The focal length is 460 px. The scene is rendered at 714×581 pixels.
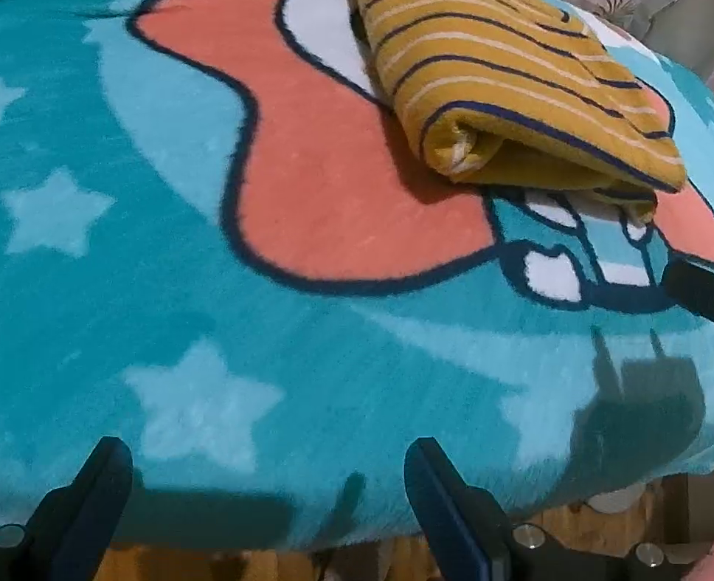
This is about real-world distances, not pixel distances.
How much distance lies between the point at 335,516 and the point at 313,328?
2.98 inches

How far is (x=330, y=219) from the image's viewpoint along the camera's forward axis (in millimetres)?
207

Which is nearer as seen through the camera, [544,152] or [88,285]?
[88,285]

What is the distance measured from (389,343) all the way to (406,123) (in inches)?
4.30

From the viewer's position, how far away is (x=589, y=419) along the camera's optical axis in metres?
0.200

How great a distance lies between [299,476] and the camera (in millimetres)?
157

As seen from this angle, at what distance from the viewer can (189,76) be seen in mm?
230

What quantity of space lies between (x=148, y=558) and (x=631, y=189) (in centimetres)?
91.8

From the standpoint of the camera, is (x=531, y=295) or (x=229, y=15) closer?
(x=531, y=295)

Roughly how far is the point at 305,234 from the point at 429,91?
0.092m

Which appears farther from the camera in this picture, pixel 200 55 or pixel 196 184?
pixel 200 55

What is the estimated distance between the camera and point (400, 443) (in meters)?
0.171

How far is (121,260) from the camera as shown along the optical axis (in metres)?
0.173

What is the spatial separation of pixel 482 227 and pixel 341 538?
16.3 centimetres

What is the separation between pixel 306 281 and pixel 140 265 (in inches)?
2.79

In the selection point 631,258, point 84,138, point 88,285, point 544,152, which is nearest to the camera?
point 88,285

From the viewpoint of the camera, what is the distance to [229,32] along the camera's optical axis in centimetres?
25.7

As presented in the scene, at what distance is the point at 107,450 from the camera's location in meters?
0.093

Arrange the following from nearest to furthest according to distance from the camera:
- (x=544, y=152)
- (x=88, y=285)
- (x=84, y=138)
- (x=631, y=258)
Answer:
(x=88, y=285) → (x=84, y=138) → (x=544, y=152) → (x=631, y=258)

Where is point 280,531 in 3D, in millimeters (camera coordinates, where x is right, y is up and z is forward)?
(-26, -91, 154)

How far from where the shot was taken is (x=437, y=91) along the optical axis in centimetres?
19.8

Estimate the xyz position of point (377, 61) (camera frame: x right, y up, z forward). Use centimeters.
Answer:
(1.7, 13.5, 24.6)

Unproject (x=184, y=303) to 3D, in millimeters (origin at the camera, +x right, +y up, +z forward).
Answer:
(-69, -5, 172)
